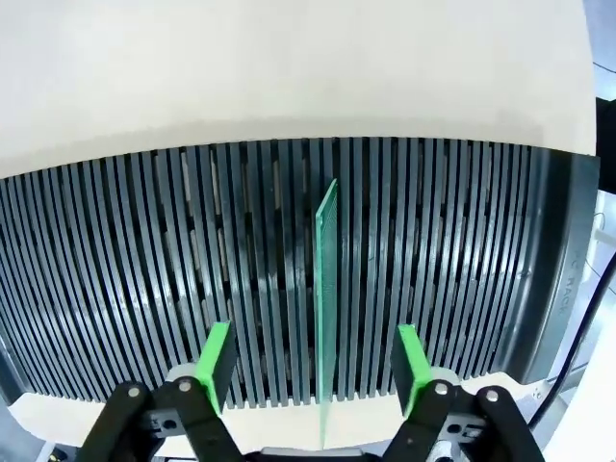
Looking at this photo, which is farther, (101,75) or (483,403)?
(101,75)

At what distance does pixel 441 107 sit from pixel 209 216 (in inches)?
5.99

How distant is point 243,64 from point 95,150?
0.104m

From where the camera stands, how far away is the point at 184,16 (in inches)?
6.31

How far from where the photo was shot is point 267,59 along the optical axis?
17.4cm

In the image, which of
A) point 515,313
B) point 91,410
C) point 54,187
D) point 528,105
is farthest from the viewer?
point 91,410

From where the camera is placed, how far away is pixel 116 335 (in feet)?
0.652

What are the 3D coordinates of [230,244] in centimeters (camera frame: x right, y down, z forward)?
(-4.2, 0.2, 18.5)

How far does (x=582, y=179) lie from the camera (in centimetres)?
16.6

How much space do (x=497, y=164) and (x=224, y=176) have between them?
158 mm

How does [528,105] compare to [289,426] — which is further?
[289,426]

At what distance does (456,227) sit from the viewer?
0.640 feet

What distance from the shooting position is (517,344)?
8.79 inches

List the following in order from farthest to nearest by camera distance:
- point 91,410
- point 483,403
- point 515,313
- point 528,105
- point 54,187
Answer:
1. point 91,410
2. point 515,313
3. point 528,105
4. point 54,187
5. point 483,403

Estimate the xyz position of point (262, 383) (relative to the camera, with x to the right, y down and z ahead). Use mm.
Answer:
(-30, 96, 218)

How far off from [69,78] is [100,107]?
33mm

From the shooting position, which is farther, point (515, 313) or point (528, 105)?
point (515, 313)

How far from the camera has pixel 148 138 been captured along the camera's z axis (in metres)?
0.182

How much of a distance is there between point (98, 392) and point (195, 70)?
0.236 meters

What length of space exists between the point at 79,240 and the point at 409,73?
22.1 cm

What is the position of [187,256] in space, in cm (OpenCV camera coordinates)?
(-6.7, 0.9, 18.4)

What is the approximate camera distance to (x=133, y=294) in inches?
7.41

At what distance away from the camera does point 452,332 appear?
0.218m
